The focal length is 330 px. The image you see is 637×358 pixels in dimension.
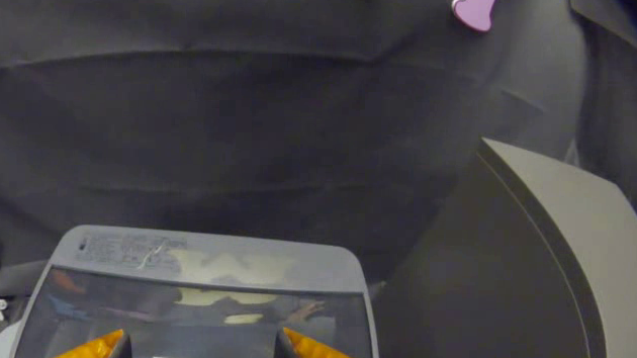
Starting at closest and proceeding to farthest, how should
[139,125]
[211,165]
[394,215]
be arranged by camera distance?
[139,125] < [211,165] < [394,215]

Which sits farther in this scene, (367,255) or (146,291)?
(367,255)

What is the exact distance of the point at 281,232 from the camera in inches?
29.11

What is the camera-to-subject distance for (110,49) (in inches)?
14.77

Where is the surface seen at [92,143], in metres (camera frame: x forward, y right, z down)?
(0.468, -0.386, -0.083)

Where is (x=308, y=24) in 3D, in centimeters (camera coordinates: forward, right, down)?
(45.3, 0.5, -27.1)

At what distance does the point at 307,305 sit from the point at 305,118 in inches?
14.75

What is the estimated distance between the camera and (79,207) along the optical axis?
0.550 meters

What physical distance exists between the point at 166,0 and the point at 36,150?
39.6 centimetres

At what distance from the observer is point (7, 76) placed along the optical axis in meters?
0.320

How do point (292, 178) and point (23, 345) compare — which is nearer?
point (23, 345)

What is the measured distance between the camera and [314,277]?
0.315 m

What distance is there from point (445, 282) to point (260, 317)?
0.213 m

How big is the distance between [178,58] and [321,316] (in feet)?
1.436

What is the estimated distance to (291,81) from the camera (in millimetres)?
510

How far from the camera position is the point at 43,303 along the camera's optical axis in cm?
21.0

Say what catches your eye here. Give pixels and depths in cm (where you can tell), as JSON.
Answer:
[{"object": "grey top-loading washing machine", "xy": [203, 265], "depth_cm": 29.3}, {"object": "large grey slanted panel", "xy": [557, 276]}]

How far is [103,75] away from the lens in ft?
1.304
